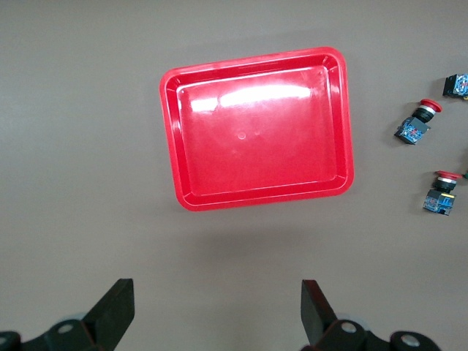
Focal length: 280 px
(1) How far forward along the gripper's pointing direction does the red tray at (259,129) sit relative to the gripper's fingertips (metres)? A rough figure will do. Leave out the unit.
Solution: 0.38
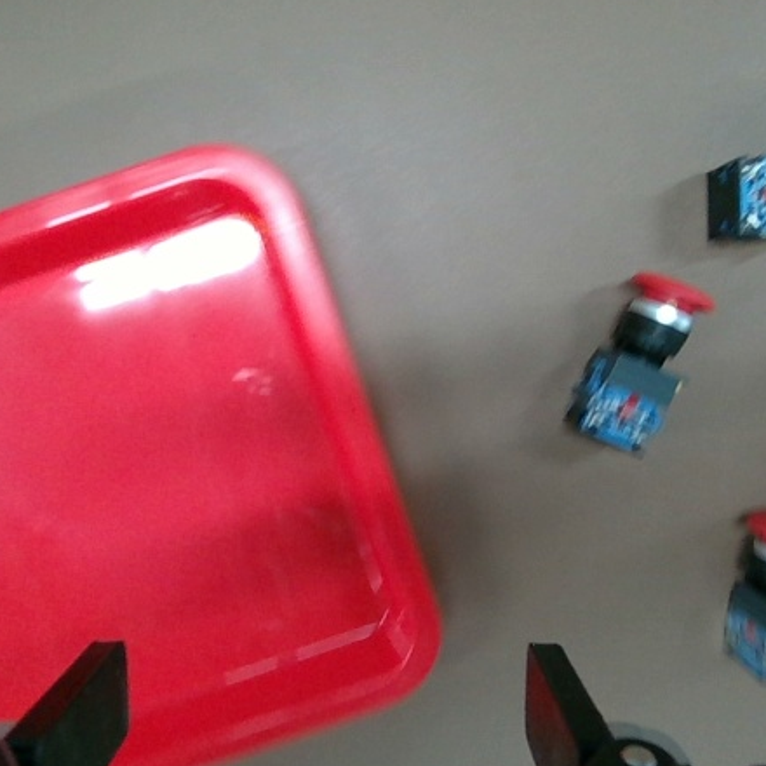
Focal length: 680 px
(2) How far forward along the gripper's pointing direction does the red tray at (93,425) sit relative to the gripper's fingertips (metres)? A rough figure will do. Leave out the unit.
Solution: 0.15
